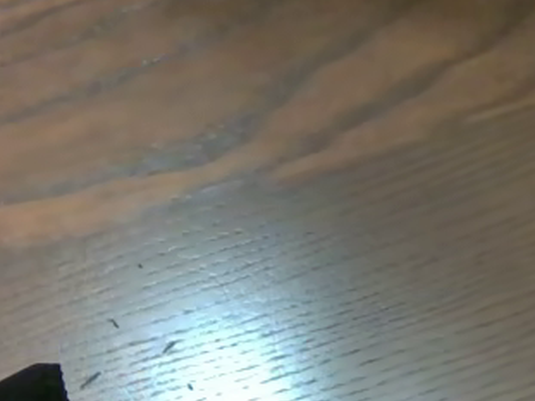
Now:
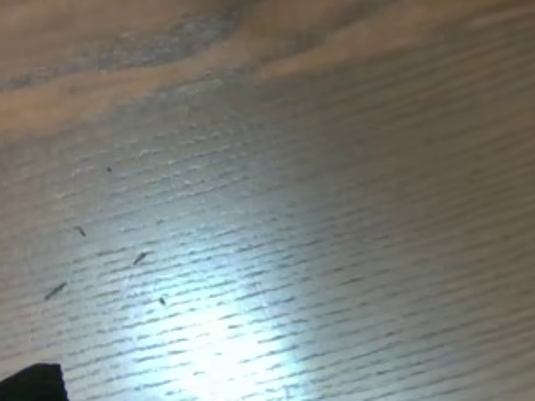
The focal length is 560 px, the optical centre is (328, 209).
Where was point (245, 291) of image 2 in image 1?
[268, 375]
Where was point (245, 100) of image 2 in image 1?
[263, 198]
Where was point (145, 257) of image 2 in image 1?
[174, 345]
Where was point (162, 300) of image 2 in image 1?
[190, 386]
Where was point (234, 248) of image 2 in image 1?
[257, 334]
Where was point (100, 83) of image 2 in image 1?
[132, 188]
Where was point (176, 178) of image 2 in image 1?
[201, 270]
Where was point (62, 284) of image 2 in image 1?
[96, 374]
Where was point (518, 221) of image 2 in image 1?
[527, 298]
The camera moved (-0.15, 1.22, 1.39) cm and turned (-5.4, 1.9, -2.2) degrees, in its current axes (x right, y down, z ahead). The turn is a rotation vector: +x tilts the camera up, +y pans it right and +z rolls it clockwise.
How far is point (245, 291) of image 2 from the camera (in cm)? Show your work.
Same point in image 1: (268, 375)
Lens distortion: small
Corrected for the turn = (268, 375) rotated by (5.4, -1.9, 2.2) degrees = (245, 317)
Parallax in y = 317 − 291 = 26 px
Pixels from centre = 317 − 209 = 108 px
Depth = (focal length × move down − pixels from centre × move ahead) / parallax = (560 × 1.22 − 108 × 1.39) / 26 = (683.2 − 150.12) / 26 = 533.08 / 26 = 20.5 cm
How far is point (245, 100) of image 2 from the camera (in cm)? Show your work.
Same point in image 1: (263, 198)
Lens distortion: small
Corrected for the turn = (263, 198) rotated by (5.4, -1.9, 2.2) degrees = (245, 142)
Parallax in y = 142 − 100 = 42 px
Pixels from centre = 142 − 209 = -67 px
Depth = (focal length × move down − pixels from centre × move ahead) / parallax = (560 × 1.22 − (-67) × 1.39) / 42 = (683.2 − (-93.13)) / 42 = 776.33 / 42 = 18.5 cm
